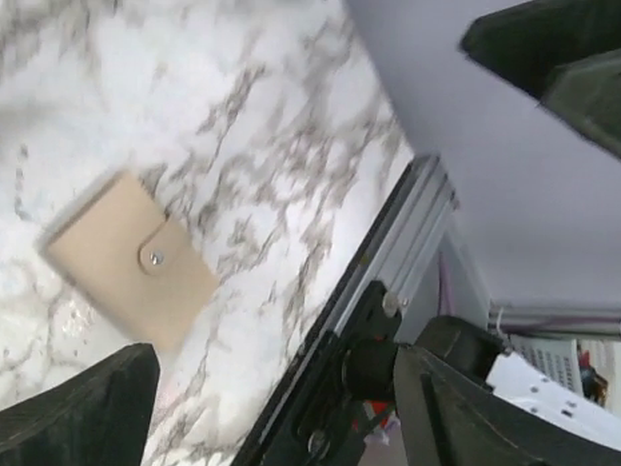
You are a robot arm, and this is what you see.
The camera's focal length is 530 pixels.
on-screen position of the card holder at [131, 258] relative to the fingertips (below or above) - above
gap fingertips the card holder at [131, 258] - 0.229 meters
